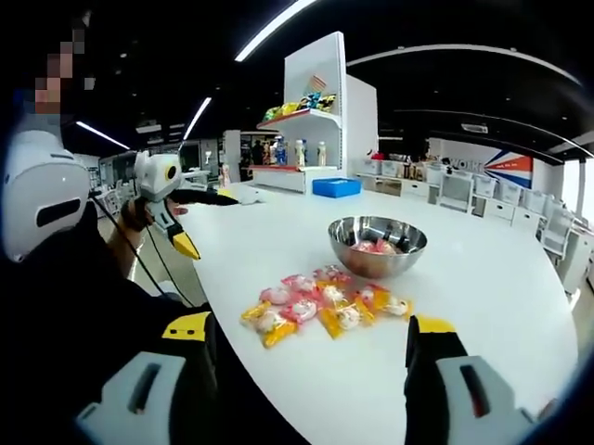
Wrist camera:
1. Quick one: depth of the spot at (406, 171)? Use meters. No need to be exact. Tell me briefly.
2.3m or so.
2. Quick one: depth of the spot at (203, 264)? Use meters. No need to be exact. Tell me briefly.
0.4m or so.
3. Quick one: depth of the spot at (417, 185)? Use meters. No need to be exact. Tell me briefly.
2.2m or so.
